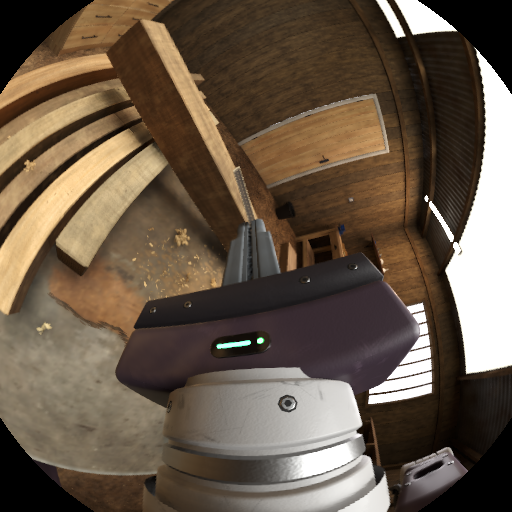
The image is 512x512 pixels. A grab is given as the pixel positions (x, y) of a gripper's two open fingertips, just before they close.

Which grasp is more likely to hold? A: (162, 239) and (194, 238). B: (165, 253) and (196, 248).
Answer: A

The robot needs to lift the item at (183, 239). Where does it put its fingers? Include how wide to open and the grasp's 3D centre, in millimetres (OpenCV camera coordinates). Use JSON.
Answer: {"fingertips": [[173, 224], [185, 251]], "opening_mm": 56, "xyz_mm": [-142, -34, 318]}

